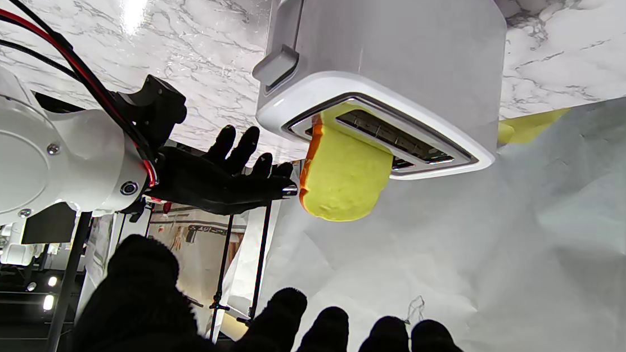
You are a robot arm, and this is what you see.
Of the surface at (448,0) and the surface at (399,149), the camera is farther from the surface at (399,149).
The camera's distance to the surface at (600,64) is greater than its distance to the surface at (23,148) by two hundred twenty-four millimetres.
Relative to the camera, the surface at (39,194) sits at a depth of one hundred seventy-six millimetres.
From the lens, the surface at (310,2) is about two hundred twenty-three millimetres away.
